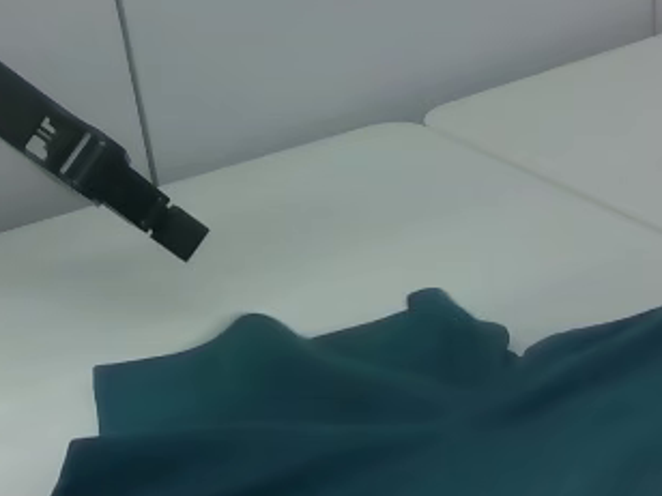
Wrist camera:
Prompt: Please report the distance between the lens and the spot at 581,91.
Response: roughly 87.4 centimetres

Prompt: How far is the spot at 577,314 from me, looking through this camera?
Response: roughly 59.2 centimetres

Prompt: dist the spot at 598,486 to the spot at 269,282?
Response: roughly 24.8 centimetres

